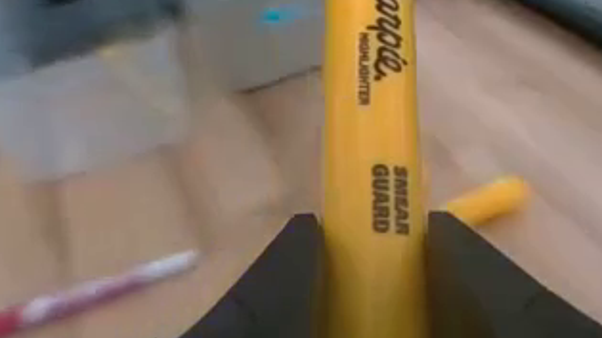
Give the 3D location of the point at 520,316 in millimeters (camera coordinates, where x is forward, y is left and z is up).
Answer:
(71, -25, -17)

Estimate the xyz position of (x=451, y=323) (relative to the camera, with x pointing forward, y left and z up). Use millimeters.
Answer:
(80, -19, -20)

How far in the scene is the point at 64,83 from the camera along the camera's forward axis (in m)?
0.378

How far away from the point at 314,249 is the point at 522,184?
27.1 centimetres

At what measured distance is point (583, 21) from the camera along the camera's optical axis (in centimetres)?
45.3

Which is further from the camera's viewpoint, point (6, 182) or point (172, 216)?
point (6, 182)

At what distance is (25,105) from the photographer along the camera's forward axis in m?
0.379

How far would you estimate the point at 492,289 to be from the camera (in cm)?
7.8

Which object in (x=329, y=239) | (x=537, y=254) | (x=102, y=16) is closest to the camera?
(x=329, y=239)

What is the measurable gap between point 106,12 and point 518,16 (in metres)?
0.360

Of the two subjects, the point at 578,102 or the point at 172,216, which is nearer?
the point at 172,216

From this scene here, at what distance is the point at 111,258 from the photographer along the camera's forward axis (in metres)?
0.358

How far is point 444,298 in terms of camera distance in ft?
0.272

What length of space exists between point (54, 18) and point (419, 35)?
12.64 inches

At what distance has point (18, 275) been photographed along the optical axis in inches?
14.09

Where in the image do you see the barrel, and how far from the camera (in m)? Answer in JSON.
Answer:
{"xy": [364, 77], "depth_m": 0.112}

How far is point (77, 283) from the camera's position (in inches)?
13.59

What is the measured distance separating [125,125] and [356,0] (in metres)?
0.317
